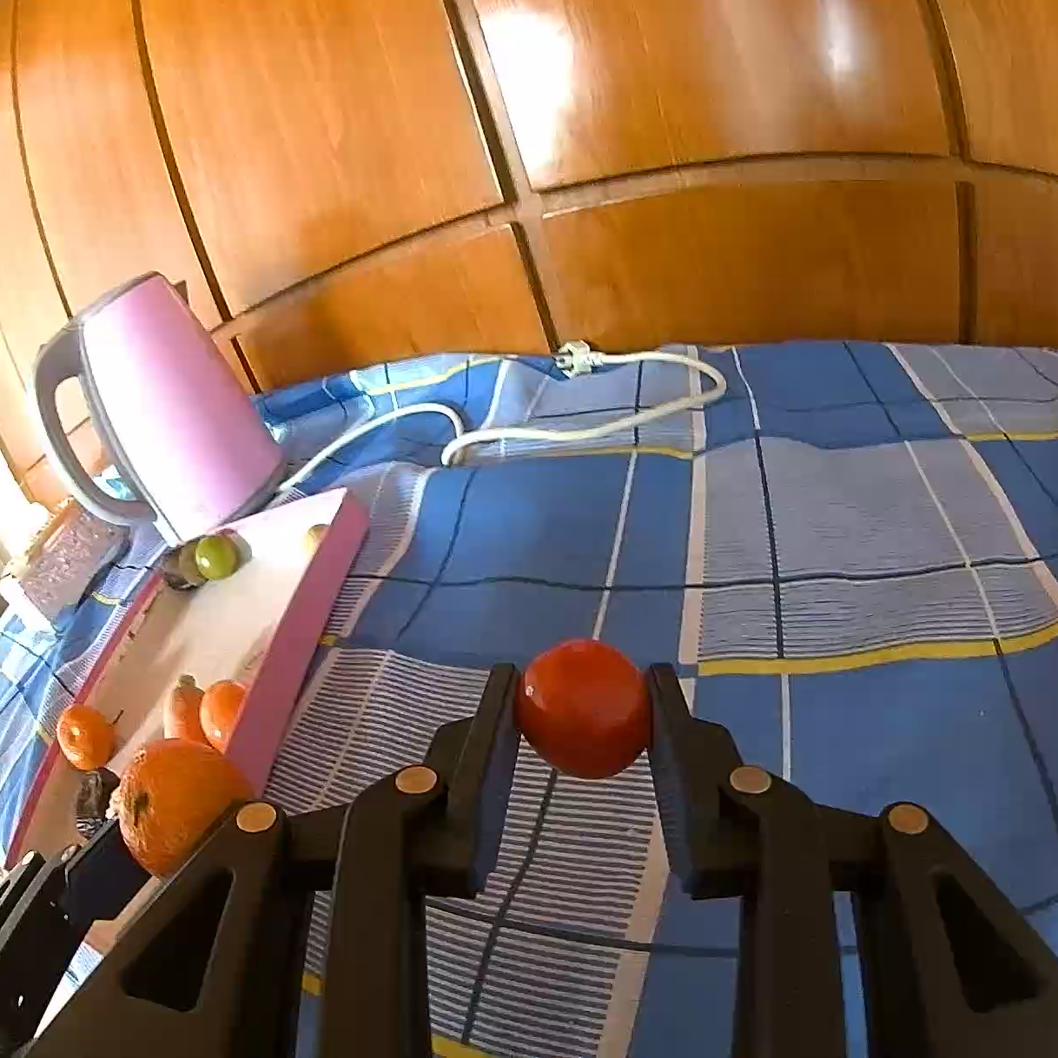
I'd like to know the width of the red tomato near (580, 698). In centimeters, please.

3.0 centimeters

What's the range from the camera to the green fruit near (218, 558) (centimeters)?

32.0 centimeters

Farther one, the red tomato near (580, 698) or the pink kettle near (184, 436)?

the pink kettle

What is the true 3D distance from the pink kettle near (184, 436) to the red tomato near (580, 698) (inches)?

16.5 inches

